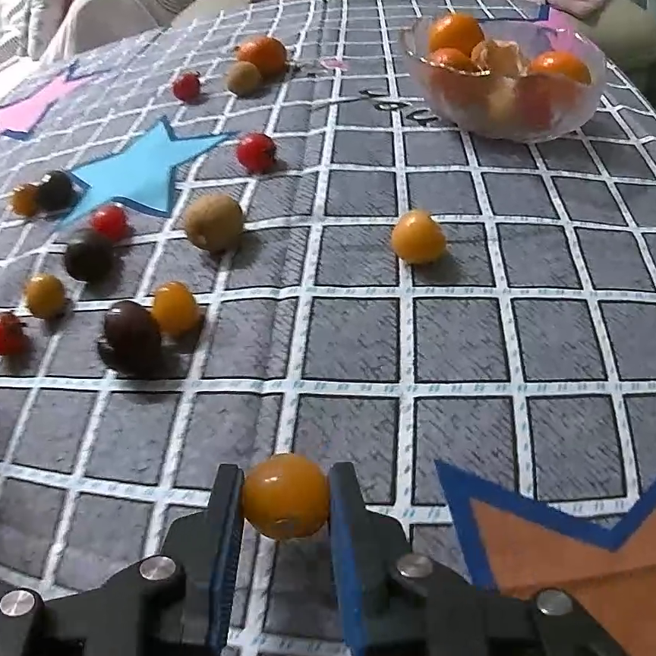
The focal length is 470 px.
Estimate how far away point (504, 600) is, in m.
0.068
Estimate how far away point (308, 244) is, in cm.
20.0
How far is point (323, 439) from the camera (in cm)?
15.0
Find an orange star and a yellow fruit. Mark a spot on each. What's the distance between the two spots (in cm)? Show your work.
Orange star: pixel (619, 573), depth ≈ 10.3 cm
Yellow fruit: pixel (286, 497), depth ≈ 10.7 cm
Gap in the image plane ≈ 10.6 cm
Depth gap = 10.7 - 10.3 = 0.4 cm
Straight-line distance = √(gap in the image plane² + depth gap²) = √(10.6² + 0.4²) = 10.6 cm
